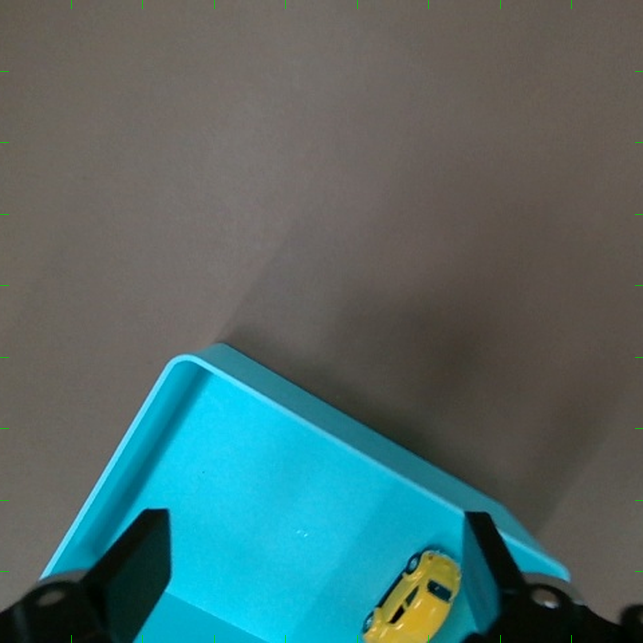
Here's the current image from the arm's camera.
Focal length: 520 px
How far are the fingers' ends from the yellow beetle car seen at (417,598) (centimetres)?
32.2 cm
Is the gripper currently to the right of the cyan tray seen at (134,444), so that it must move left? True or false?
true
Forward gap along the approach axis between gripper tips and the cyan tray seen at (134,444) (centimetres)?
21.4 cm
